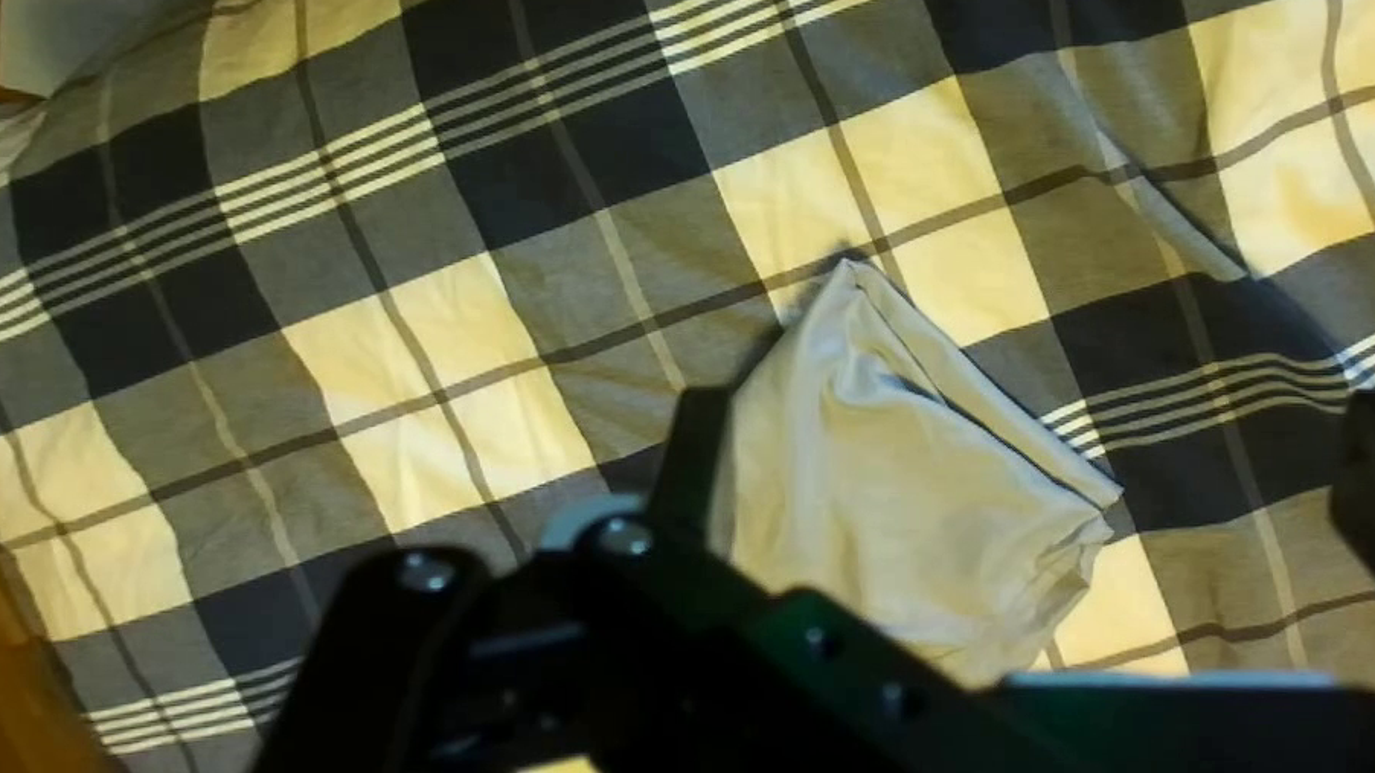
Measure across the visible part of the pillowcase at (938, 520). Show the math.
Physical span ≈ 25.6 cm
Endpoints: (750, 375), (1064, 617)
Apparent span = √((1064 - 750)² + (617 - 375)²) = 396 px
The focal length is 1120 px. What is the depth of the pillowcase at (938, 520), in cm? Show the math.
Distance from the camera = focal length · physical span / apparent span = 1120 · 25.6 / 396 = 72.4 cm
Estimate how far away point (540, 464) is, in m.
0.747
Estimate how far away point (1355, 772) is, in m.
0.085
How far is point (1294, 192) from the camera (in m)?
0.638
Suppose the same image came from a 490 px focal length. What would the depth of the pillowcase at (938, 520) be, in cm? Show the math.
Distance from the camera = focal length · physical span / apparent span = 490 · 25.6 / 396 = 31.7 cm
